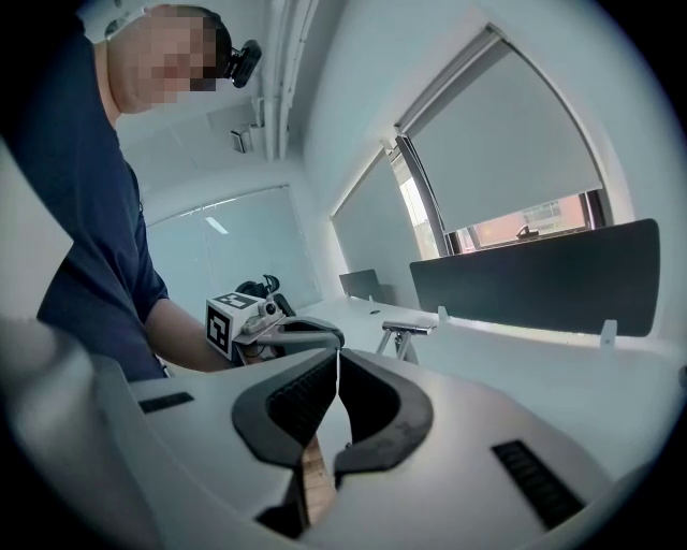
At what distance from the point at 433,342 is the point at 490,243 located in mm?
814

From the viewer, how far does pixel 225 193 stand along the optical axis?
5.713 ft

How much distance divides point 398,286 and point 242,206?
80.70 inches

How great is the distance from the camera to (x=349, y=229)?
167.2 centimetres

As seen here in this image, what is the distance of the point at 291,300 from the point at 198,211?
171.8 cm

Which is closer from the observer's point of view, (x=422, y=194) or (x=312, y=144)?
(x=422, y=194)

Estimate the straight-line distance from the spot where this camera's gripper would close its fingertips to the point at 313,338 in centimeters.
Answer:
7.0

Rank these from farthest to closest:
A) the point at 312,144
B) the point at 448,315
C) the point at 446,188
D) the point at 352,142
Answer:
the point at 312,144
the point at 352,142
the point at 446,188
the point at 448,315

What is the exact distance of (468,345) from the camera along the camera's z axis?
0.397 meters

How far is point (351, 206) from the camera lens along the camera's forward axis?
1479 millimetres

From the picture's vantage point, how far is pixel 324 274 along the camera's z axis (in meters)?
2.059

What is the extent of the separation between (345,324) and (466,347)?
2.188 ft

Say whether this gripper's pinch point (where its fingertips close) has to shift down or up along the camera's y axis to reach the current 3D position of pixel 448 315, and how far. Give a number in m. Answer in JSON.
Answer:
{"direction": "down", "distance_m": 0.125}

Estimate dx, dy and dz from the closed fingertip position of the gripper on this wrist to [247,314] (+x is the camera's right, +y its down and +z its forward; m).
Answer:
(-0.120, 0.004, 0.088)

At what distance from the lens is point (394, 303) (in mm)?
1263

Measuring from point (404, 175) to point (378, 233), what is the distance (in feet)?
1.516

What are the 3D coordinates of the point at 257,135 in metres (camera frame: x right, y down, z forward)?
(-1.133, -1.805, 1.632)

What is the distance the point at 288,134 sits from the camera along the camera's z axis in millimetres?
1668

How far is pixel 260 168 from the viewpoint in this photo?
6.188 ft

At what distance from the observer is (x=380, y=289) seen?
3.586 feet

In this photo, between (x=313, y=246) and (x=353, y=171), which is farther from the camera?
(x=313, y=246)

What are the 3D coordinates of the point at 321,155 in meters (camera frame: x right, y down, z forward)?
(-0.212, -1.187, 1.441)

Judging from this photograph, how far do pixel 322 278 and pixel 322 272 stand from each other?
0.270ft

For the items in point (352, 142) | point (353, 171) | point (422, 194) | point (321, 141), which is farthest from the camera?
point (321, 141)

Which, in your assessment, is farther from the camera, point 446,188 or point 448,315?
point 446,188

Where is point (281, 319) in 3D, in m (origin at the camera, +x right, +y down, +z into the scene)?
(-0.089, 0.071, 0.225)

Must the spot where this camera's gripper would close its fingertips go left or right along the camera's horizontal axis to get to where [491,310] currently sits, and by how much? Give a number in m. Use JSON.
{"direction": "right", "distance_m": 0.479}
